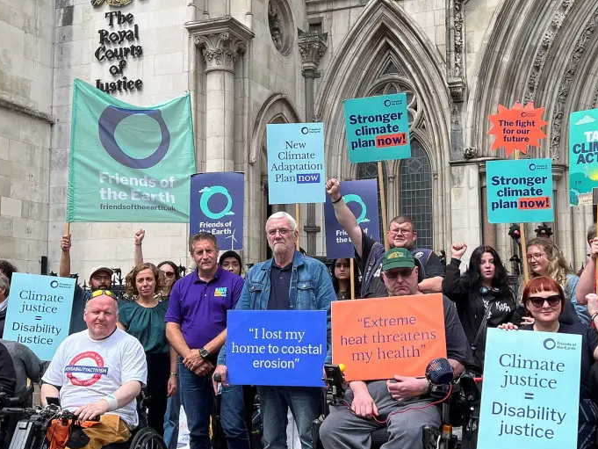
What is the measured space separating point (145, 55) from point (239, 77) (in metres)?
1.81

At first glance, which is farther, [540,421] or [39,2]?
[39,2]

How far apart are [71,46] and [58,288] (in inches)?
385

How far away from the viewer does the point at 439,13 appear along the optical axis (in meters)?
15.3

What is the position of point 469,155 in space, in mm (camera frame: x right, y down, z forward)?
(3088, -1241, 13791)

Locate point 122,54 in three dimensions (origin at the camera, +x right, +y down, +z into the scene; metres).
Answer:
(-3.33, -3.22, 14.67)

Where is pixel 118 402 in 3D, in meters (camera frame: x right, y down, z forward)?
(-1.14, 1.13, 4.95)

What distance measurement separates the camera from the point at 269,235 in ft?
17.8

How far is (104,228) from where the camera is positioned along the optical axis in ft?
48.2

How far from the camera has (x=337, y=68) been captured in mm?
16193

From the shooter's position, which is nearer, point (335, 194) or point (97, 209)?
point (335, 194)

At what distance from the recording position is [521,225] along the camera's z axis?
8.12 metres

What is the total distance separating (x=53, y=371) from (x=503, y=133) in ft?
23.0

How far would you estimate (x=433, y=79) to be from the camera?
15183mm

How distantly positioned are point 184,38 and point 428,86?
4872mm

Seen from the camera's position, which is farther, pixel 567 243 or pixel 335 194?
pixel 567 243

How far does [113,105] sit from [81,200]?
1082 mm

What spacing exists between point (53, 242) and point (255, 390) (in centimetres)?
955

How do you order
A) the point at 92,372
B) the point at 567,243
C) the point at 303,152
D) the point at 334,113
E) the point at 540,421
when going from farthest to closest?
the point at 334,113, the point at 567,243, the point at 303,152, the point at 92,372, the point at 540,421

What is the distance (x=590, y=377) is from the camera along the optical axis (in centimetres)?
425

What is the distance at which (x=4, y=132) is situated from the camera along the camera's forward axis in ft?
46.9

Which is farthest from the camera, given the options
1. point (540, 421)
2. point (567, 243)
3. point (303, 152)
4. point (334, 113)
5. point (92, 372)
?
point (334, 113)

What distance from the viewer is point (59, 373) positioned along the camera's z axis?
5207 millimetres
